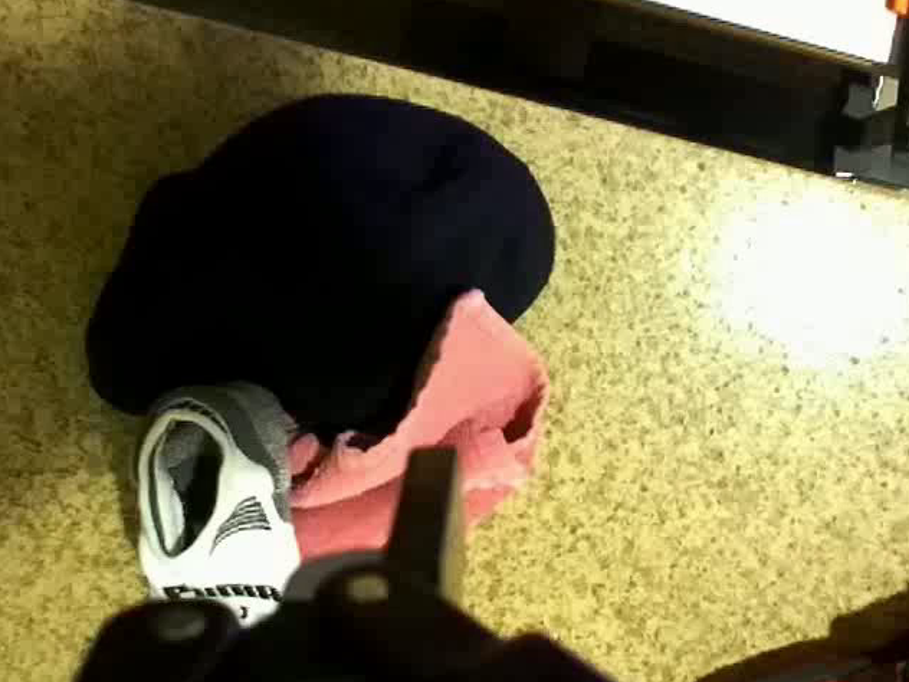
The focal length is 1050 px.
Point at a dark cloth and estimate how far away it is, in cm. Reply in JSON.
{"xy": [360, 212], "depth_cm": 43.4}
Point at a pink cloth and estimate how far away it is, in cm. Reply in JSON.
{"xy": [475, 413], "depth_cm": 49.0}
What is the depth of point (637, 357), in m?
0.528
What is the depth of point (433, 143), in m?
0.455
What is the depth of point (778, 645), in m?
0.553
